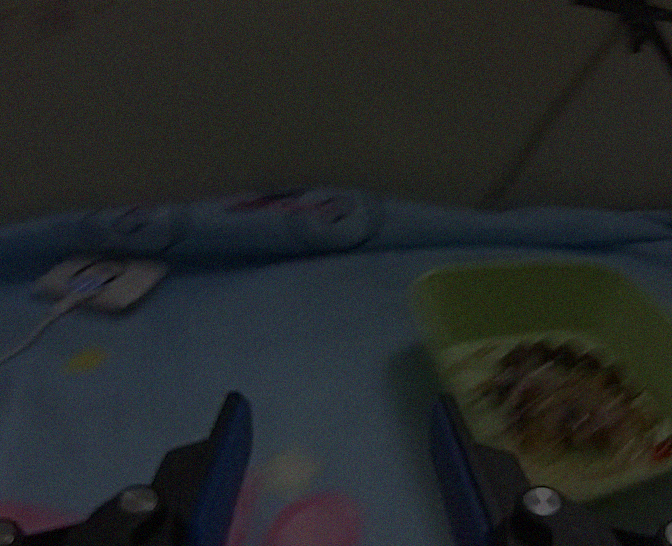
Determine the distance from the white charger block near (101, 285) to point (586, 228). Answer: 423 millimeters.
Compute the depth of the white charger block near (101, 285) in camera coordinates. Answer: 336 millimeters.
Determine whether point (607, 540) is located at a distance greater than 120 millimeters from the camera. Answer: No.
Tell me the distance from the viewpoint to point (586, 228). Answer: 418 millimeters.
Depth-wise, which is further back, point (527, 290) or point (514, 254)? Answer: Point (514, 254).
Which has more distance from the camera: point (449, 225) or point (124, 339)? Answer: Point (449, 225).
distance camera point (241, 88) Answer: 342 millimeters.
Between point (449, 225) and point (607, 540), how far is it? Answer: 337 millimeters.
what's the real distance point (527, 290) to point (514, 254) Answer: 90 millimeters.
